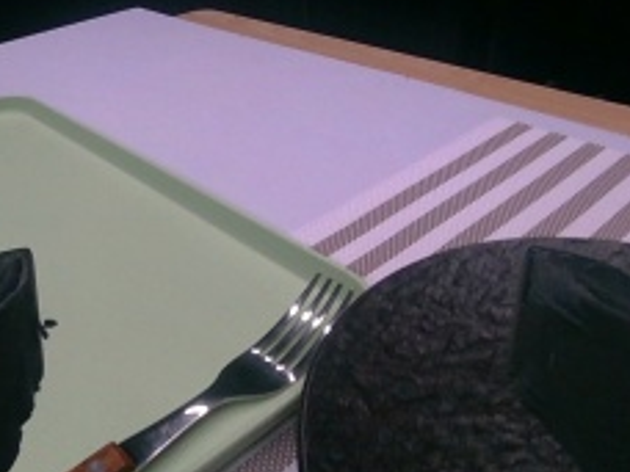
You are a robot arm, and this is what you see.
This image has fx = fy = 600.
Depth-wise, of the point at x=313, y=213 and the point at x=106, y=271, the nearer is the point at x=106, y=271.
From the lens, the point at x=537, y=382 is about 9 cm away.
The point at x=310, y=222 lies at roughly 32 cm from the camera.
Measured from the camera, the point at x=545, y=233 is 32 cm away.
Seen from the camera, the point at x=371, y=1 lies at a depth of 149 cm.
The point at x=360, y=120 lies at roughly 44 cm from the camera.
